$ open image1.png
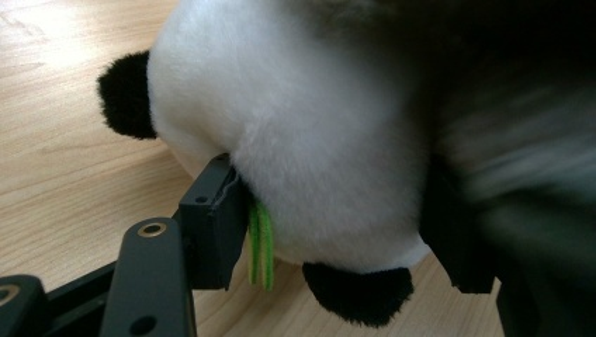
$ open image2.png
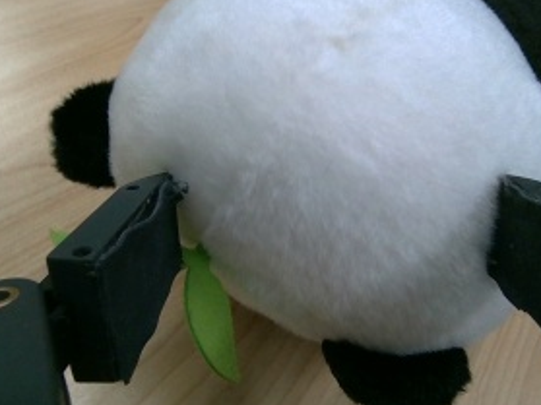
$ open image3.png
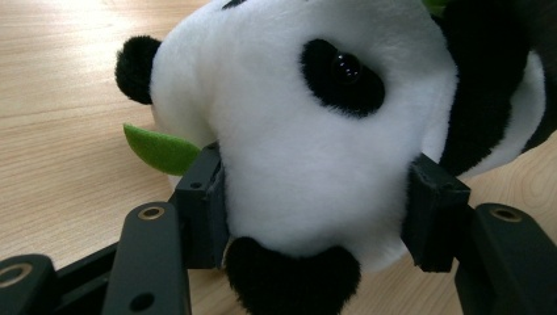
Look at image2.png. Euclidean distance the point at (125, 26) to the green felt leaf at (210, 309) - 21.3 cm
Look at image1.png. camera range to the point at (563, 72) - 5.6 cm
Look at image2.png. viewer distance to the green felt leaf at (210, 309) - 9.8 cm
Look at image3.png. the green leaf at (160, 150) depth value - 10.6 cm
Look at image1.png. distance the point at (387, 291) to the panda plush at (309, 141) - 4.9 cm
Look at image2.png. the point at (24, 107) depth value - 19.9 cm
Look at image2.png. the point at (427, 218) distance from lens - 9.7 cm
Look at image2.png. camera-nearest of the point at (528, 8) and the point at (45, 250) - The point at (528, 8)
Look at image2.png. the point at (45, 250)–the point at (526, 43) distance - 17.5 cm
